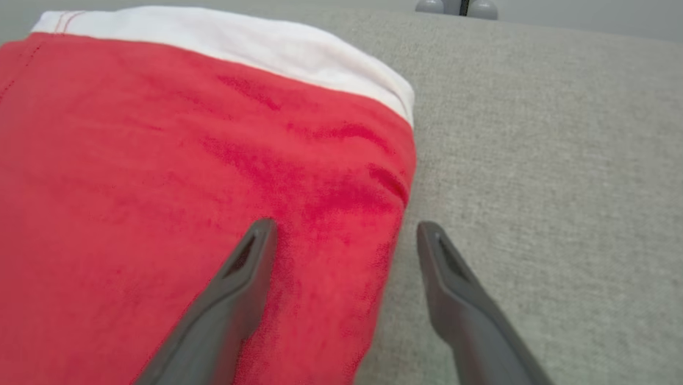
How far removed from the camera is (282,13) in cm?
25.4

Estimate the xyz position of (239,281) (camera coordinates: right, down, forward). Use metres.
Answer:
(-0.023, 0.020, 0.081)

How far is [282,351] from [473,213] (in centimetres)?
8.1

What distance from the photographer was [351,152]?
118 millimetres

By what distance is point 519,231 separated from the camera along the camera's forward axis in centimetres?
12.4

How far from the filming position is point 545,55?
0.651 ft

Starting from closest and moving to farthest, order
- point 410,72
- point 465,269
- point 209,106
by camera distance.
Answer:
point 465,269, point 209,106, point 410,72

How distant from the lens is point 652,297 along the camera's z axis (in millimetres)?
106

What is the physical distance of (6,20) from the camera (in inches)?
11.51

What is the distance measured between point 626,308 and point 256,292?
4.32 inches

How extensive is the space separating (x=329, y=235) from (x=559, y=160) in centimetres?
10.2

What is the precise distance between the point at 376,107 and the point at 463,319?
78 mm

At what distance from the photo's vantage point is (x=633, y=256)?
0.115 metres

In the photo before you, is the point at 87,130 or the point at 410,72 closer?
the point at 87,130

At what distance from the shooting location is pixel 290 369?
87 mm

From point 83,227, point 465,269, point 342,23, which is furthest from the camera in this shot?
point 342,23

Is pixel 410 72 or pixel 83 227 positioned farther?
pixel 410 72

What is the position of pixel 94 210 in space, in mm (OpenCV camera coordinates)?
(-74, 5, 108)

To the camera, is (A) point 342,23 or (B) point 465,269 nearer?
(B) point 465,269

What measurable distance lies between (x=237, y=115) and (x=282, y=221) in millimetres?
42

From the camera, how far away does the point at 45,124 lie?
121 millimetres

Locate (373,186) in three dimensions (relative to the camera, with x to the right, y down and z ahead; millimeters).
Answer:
(10, -2, 112)

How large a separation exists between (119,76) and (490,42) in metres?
0.191
